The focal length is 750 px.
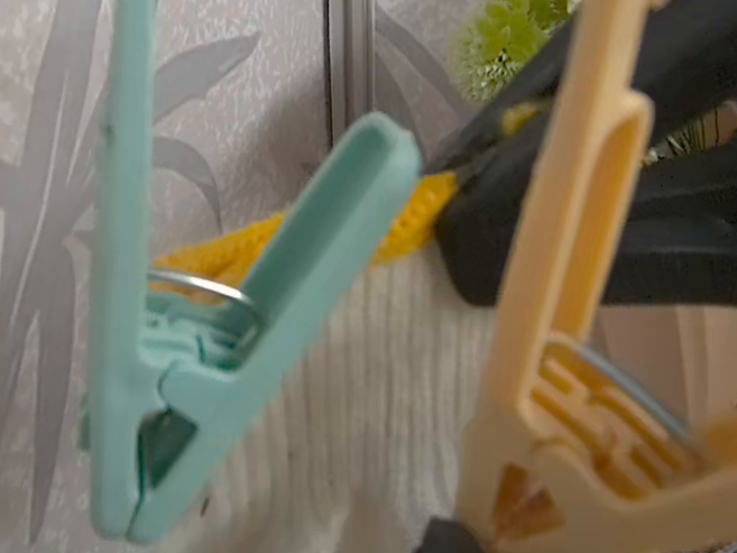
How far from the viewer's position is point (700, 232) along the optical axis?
4.93 inches

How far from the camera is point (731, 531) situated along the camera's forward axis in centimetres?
9.2

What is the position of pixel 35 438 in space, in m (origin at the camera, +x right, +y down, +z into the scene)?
(-0.168, 0.077, 0.368)

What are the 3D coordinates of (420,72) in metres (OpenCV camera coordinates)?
(0.043, -0.177, 0.711)

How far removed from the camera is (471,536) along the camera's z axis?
3.95 inches

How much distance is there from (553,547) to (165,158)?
39.7cm

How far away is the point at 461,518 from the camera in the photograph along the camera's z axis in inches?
4.14

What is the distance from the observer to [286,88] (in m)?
0.63

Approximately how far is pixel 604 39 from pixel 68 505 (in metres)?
0.40

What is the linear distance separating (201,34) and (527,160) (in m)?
0.41

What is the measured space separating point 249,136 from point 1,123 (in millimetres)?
279

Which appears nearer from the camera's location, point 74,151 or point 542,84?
point 542,84

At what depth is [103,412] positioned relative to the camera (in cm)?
8.7

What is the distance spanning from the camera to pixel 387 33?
0.70 meters

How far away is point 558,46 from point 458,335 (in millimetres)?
42

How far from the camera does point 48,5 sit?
0.32 meters

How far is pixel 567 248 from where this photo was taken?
90mm

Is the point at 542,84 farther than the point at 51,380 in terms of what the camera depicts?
No

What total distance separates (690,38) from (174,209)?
0.41 metres

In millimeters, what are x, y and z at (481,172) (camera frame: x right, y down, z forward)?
(14, -14, 112)
